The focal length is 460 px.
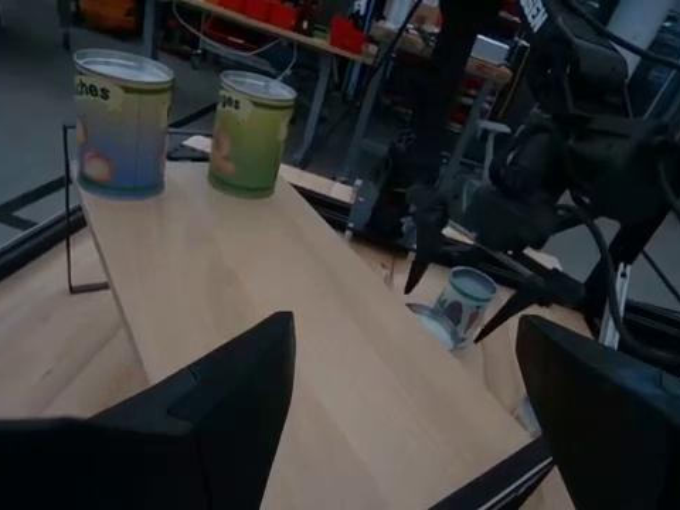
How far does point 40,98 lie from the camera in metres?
2.970

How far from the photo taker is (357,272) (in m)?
0.385

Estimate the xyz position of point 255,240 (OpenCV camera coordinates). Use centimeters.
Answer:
(-6.8, -1.2, 38.3)

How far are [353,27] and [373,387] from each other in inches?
107.66

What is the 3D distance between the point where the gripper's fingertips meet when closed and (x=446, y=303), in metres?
0.463

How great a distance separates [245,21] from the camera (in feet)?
8.951

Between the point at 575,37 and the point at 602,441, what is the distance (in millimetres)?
390

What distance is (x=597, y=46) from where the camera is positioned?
1.199ft

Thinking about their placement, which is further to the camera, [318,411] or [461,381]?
[461,381]

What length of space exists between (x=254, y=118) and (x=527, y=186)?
0.794 ft

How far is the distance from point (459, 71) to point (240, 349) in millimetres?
594

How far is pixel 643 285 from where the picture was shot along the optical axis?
3.084 m

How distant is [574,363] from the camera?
3.14 inches

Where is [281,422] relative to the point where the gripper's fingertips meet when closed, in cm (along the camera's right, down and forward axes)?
(-3.0, 1.4, -1.3)

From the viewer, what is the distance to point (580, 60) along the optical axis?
353 mm

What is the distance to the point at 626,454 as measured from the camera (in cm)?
6.7

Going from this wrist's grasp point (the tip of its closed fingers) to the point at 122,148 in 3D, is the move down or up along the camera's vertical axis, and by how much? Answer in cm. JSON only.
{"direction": "up", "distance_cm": 10.1}

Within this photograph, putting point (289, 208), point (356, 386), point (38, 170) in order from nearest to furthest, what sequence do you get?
point (356, 386)
point (289, 208)
point (38, 170)

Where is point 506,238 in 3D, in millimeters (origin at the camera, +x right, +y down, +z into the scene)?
(138, -13, 369)

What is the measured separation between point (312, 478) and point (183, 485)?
178mm

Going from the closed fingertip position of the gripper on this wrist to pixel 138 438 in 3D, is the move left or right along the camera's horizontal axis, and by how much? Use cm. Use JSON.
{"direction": "left", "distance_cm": 3.9}

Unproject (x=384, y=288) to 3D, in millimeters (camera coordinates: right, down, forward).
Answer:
(37, 27, 375)

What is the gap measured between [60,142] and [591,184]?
2860 mm

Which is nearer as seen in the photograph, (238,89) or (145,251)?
(145,251)

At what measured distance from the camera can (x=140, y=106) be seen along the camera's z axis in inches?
13.76

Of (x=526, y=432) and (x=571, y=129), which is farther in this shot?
(x=571, y=129)

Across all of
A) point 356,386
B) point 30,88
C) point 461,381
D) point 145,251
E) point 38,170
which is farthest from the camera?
point 30,88
